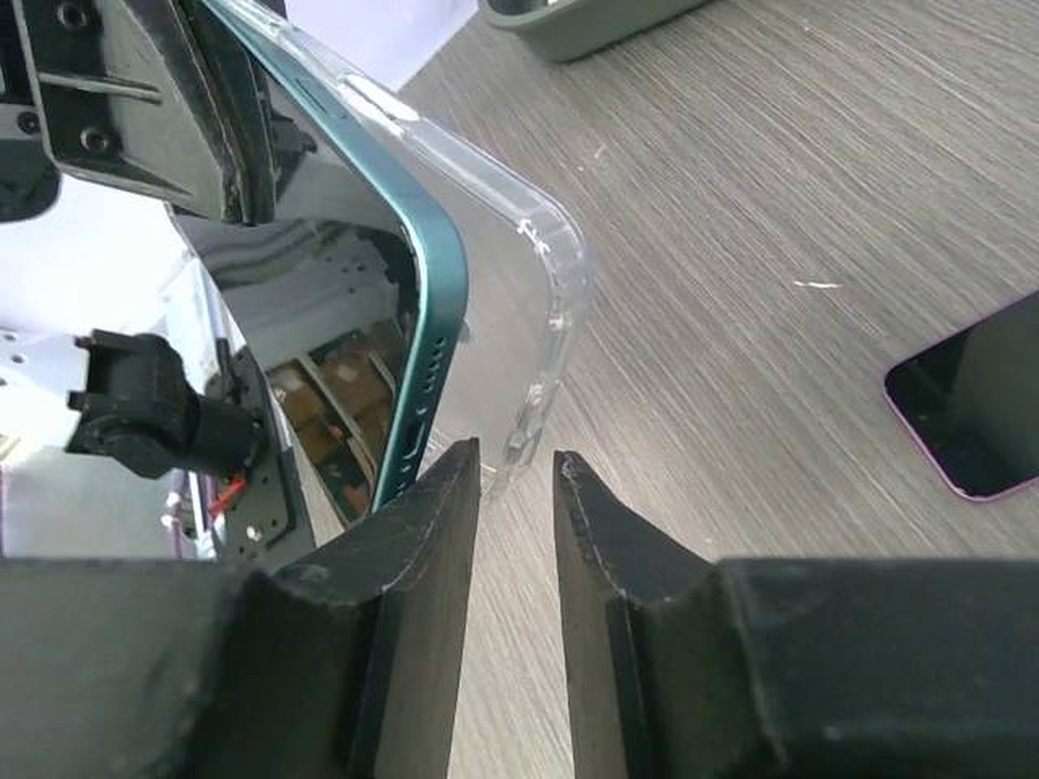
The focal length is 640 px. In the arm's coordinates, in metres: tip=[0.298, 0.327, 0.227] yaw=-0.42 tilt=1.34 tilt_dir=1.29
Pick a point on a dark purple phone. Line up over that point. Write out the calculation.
Dark purple phone: pixel (974, 422)
Spot straight below the gripper: (730, 576)
Gap right in the picture ≈ 0.115 m
Gap up in the picture ≈ 0.055 m
Picture right, in the arm's axes = (cos(yaw), sin(yaw)) = (cos(-0.42), sin(-0.42)) = (0.913, -0.408)
Picture up, in the arm's axes = (-sin(yaw), cos(yaw)) = (0.408, 0.913)
Move = gap right · picture right + gap up · picture up = 0.115 · (0.913, -0.408) + 0.055 · (0.408, 0.913) = (0.127, 0.003) m
Target = tip + move = (0.298, 0.327) + (0.127, 0.003) = (0.425, 0.330) m
Distance to move = √(0.127² + 0.003²) = 0.127 m
Lined up to begin with (within 0.02 m)? 0.127 ≥ 0.02, so no
